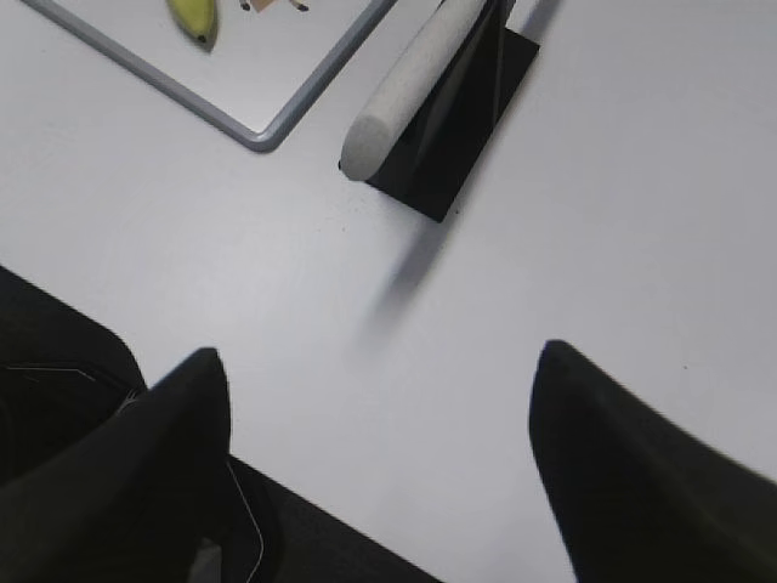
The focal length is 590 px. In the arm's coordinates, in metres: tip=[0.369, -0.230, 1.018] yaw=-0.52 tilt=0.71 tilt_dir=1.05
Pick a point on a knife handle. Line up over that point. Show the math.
Knife handle: pixel (401, 86)
Going straight down, the gripper lands at: (380, 424)
Error right in the image ≈ 0.009 m
Error up in the image ≈ 0.129 m
Image right, in the arm's axes = (cos(yaw), sin(yaw)) = (cos(-0.52), sin(-0.52)) = (0.868, -0.497)
Image up, in the arm's axes = (-sin(yaw), cos(yaw)) = (0.497, 0.868)
Move = error right * image right + error up * image up = 0.009 * (0.868, -0.497) + 0.129 * (0.497, 0.868) = (0.072, 0.107) m
Goal = tip + move = (0.369, -0.230) + (0.072, 0.107) = (0.441, -0.123) m
Length of the move = sqrt(0.072^2 + 0.107^2) = 0.129 m
Lined up already (within 0.02 m)? 0.129 >= 0.02, so no
